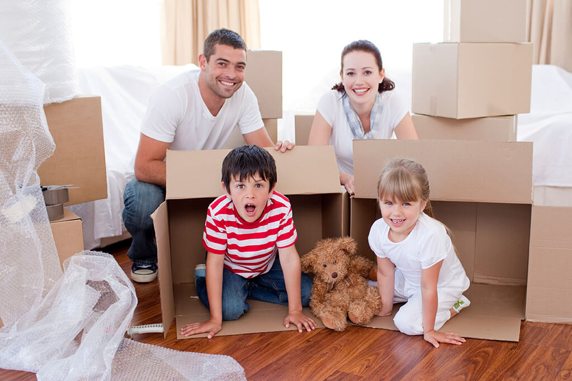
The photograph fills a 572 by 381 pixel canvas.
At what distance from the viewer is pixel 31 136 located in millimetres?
1258

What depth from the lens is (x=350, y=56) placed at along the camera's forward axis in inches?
70.3

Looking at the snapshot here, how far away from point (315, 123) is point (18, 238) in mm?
992

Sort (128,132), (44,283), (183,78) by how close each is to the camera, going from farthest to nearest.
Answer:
1. (128,132)
2. (183,78)
3. (44,283)

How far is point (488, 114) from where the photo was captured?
6.32ft

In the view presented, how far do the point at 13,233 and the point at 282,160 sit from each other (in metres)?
0.67

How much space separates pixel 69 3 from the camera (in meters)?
1.53

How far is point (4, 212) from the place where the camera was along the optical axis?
47.1 inches

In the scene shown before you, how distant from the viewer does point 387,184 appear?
4.30 ft

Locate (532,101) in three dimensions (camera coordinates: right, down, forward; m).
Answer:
(1.13, -0.41, 2.58)

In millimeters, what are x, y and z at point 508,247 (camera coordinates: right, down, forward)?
(651, 166, 1651)

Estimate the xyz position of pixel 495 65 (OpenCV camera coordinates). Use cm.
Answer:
(70, -42, 189)

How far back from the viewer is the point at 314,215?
1771mm

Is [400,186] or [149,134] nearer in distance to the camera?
[400,186]

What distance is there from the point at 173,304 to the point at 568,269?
1.00 meters

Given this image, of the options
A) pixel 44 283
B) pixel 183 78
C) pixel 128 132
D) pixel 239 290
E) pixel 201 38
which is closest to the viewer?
pixel 44 283

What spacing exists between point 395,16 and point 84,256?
2484 mm

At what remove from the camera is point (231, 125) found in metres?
1.84

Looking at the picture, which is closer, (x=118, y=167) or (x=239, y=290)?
(x=239, y=290)

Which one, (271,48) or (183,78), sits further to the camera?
(271,48)

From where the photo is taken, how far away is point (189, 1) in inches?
129

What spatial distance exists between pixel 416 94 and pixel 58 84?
1242 mm

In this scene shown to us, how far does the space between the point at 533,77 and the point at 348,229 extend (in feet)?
5.48
